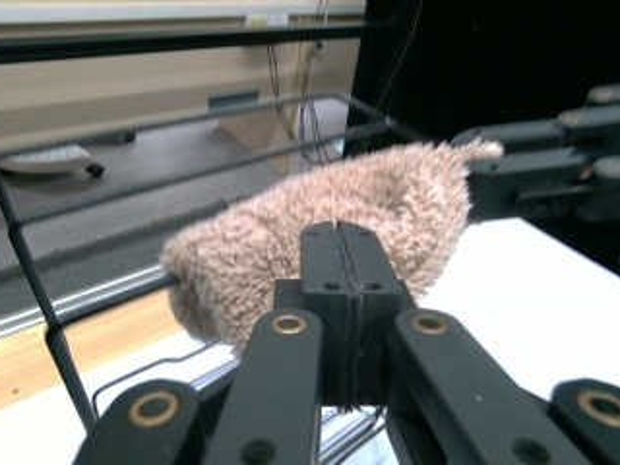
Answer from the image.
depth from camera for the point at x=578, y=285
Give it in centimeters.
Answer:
Approximately 58 centimeters.
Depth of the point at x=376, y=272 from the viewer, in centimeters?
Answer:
Approximately 9 centimeters.
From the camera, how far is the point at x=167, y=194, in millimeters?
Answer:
Approximately 1634 millimeters.
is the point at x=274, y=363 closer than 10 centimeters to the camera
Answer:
Yep.
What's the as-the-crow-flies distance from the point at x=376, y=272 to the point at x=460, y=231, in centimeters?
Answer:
Approximately 7 centimeters.
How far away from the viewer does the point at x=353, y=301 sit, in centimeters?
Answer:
Approximately 8 centimeters.
